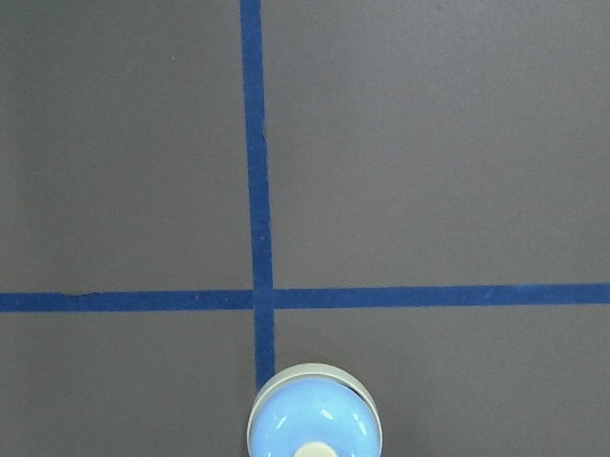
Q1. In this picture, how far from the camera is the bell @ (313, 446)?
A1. Roughly 21.8 cm from the viewpoint.

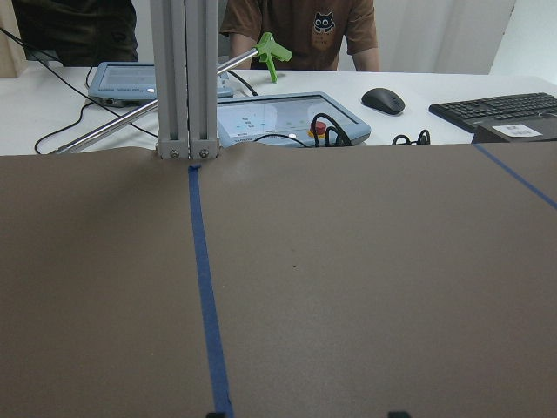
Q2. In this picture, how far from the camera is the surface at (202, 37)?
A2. Roughly 40.1 cm from the viewpoint.

